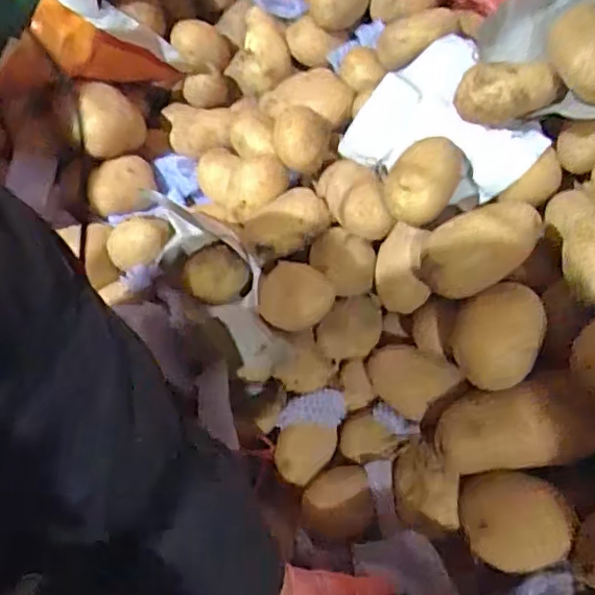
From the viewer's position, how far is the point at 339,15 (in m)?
0.744

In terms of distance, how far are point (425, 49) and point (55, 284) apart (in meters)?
0.536

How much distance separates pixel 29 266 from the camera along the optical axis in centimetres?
22.2

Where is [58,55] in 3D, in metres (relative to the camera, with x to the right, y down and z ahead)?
(-0.271, -0.275, 0.693)

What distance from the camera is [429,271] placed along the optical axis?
0.532 m

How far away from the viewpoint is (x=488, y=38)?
23.09 inches

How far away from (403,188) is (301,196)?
12.7cm

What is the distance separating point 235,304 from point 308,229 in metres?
0.106

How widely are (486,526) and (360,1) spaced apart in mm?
602

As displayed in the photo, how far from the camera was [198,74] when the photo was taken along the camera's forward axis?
77.2 centimetres

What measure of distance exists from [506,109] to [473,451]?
1.024 ft

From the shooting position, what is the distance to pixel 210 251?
24.06 inches

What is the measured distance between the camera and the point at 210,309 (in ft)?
1.978

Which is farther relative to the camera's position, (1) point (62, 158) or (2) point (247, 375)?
(1) point (62, 158)

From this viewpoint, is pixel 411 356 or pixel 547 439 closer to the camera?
pixel 547 439

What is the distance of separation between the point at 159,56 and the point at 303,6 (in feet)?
0.666

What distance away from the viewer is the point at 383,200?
565 millimetres

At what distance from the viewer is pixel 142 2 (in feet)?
2.643

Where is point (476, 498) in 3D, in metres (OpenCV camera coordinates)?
(0.150, 0.169, 0.511)

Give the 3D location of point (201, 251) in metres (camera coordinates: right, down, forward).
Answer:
(-0.097, -0.047, 0.618)

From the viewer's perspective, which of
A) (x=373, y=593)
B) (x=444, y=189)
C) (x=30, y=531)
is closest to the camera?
(x=30, y=531)

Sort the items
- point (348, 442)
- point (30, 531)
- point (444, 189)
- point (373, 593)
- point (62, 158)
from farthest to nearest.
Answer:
1. point (62, 158)
2. point (348, 442)
3. point (444, 189)
4. point (373, 593)
5. point (30, 531)

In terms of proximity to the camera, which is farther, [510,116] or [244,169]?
[244,169]
